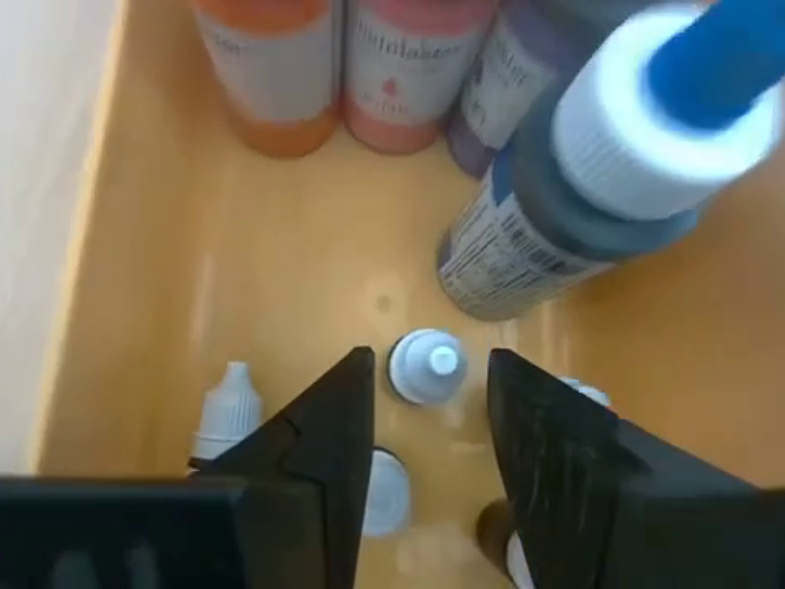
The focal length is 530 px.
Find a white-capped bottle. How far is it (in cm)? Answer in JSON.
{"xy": [427, 364], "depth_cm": 11.4}
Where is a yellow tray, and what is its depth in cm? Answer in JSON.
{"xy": [103, 260], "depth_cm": 11.5}
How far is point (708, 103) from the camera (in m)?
0.067
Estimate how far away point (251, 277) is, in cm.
15.8
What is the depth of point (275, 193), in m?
0.165
